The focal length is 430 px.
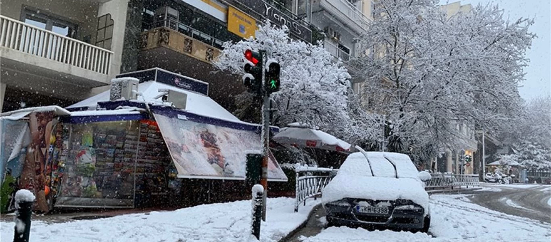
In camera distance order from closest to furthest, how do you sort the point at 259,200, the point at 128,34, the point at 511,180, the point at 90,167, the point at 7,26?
the point at 259,200 → the point at 90,167 → the point at 7,26 → the point at 128,34 → the point at 511,180

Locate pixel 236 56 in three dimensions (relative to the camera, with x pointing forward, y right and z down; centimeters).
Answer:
(1603, -145, -239)

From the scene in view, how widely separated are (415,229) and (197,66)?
437 inches

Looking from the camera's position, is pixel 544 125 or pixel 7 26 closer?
pixel 7 26

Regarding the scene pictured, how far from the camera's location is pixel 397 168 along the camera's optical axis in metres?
9.16

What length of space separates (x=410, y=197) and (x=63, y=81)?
12.1 m

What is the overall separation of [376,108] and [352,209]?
54.4ft

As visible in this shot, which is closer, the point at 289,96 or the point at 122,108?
the point at 122,108

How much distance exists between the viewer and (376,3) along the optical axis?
25.2m

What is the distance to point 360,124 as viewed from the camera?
2208cm

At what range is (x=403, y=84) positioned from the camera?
22.1 meters

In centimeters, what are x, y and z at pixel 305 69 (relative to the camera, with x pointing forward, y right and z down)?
(1620, 112, -190)

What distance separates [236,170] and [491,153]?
6333cm

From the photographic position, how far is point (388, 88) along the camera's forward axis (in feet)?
77.0

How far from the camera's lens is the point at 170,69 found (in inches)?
666

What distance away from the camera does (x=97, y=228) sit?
707 centimetres

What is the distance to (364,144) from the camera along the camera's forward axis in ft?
79.4

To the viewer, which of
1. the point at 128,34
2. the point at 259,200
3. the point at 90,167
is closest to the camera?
the point at 259,200

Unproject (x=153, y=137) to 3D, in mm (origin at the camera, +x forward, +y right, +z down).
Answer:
(11703, -3276, 451)

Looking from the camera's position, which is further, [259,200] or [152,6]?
[152,6]

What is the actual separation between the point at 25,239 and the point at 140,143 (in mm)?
6901

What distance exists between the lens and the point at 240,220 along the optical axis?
8.49 meters

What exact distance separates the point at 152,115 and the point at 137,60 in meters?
6.10
